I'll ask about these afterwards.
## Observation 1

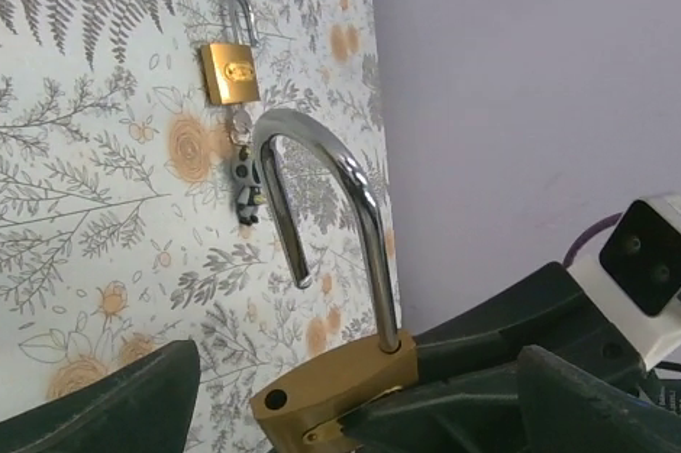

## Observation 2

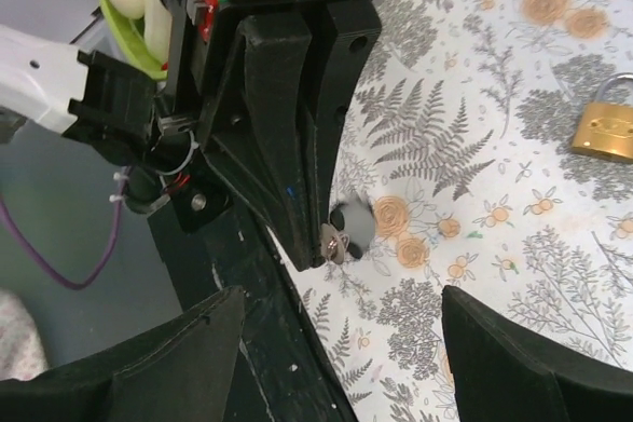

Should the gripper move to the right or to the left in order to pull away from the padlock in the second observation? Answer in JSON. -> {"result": "left"}
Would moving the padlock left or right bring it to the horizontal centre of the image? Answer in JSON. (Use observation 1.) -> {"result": "right"}
